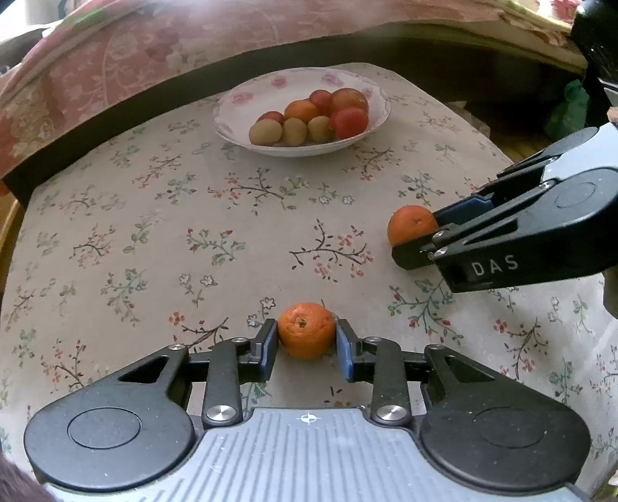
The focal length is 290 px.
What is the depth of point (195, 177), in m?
0.256
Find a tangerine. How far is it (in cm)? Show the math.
Position in the image: (305, 328)
Edges: (306, 302), (306, 359)
Size in pixels = 359 - 302 = 57 px
Physical size: about 3.0 cm
Depth = focal length * physical size / size in pixels = 290 * 3.0 / 57 = 15.3 cm
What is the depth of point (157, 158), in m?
0.279
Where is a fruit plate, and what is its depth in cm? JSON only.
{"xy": [241, 105], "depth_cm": 29.1}
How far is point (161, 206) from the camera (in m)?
0.237
